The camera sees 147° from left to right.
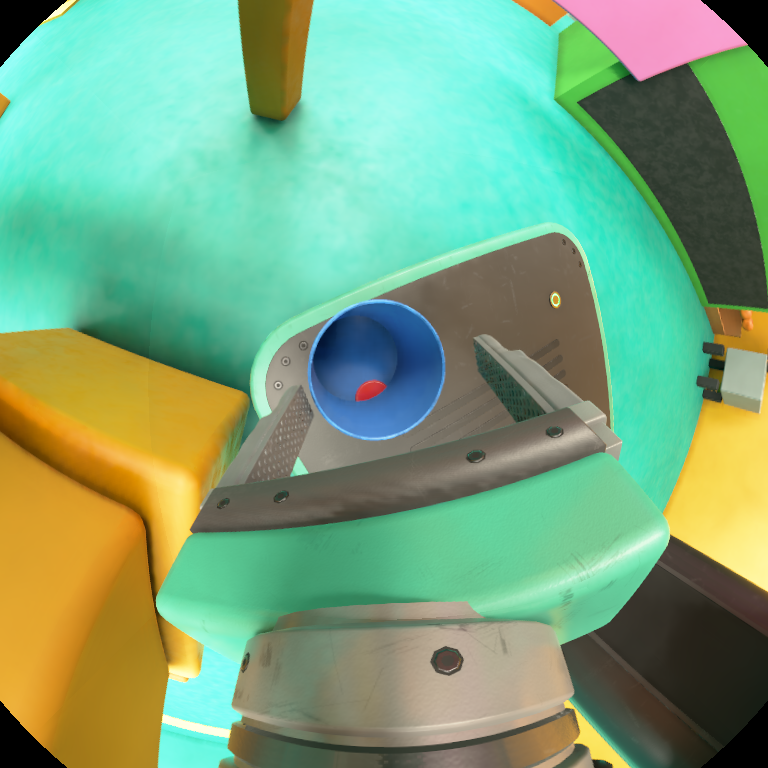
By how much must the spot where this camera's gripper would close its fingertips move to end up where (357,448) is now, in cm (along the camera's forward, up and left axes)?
(10.2, -6.7, 2.9)

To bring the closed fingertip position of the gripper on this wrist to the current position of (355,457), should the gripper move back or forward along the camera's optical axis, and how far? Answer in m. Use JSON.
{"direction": "forward", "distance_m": 0.103}

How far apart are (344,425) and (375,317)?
0.328 feet

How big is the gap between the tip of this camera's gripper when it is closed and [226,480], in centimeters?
11.3

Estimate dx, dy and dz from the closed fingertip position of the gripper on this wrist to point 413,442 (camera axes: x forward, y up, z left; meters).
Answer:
(0.118, -0.064, -0.027)

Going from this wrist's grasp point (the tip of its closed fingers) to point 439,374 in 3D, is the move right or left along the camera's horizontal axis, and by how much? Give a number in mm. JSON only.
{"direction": "right", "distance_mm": 34}

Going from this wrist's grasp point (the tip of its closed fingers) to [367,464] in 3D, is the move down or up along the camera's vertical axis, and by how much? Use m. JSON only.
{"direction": "down", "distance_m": 0.025}

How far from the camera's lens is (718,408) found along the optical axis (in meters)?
1.08

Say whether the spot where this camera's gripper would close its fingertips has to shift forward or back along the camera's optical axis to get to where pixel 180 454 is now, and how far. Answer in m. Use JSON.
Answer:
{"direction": "forward", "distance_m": 0.022}

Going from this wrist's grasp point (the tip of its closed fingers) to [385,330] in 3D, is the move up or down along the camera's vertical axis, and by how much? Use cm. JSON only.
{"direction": "up", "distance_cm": 4.4}

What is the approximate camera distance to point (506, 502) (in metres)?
0.05

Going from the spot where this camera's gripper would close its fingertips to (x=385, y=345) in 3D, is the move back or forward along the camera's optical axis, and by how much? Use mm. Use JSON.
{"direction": "forward", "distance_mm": 82}

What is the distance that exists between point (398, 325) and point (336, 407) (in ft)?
0.26

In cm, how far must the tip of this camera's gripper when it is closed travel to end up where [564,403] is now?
11.3

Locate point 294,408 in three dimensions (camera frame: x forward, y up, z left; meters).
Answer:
(0.166, -0.014, 0.051)

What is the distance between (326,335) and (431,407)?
112mm

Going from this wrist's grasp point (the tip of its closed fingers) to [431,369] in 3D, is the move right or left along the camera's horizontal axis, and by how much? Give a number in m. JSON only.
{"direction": "right", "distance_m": 0.030}

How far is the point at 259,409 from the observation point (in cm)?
25.5

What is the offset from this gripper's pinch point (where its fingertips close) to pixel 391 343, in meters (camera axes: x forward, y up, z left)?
(0.083, 0.033, -0.003)

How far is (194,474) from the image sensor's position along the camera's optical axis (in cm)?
19.9
